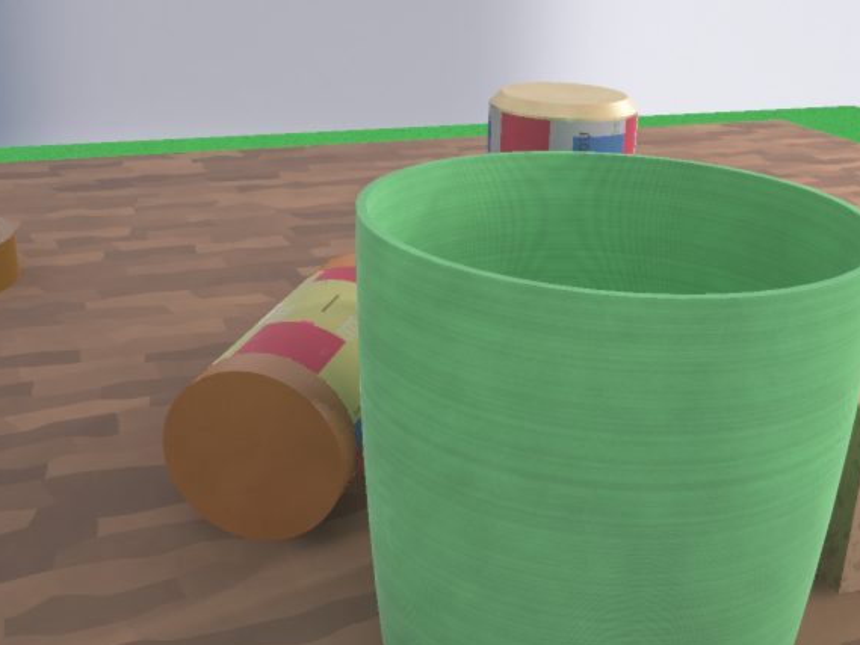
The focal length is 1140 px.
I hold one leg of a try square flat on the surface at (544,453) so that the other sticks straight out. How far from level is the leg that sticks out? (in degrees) 2
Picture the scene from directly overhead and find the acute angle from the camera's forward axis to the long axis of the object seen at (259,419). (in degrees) 14
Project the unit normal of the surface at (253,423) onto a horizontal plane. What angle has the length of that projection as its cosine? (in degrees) 0
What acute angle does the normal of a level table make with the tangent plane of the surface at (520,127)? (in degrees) 0
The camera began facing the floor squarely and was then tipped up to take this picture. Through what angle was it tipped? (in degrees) 69
